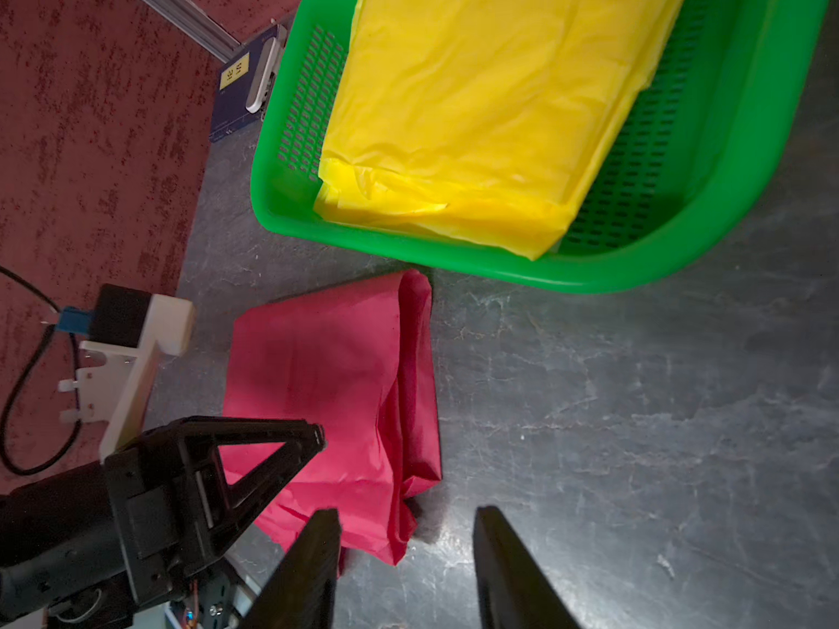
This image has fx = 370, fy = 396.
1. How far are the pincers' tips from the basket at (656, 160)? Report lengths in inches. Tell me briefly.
It's 10.4 inches.
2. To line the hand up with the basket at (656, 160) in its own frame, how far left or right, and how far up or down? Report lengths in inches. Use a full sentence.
It's 6.5 inches to the right and 2.8 inches up in the gripper's frame.
